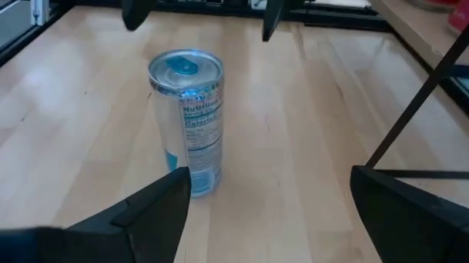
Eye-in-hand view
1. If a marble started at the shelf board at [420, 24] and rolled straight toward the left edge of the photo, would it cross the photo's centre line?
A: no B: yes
B
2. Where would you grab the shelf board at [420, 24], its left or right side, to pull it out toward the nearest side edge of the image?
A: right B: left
A
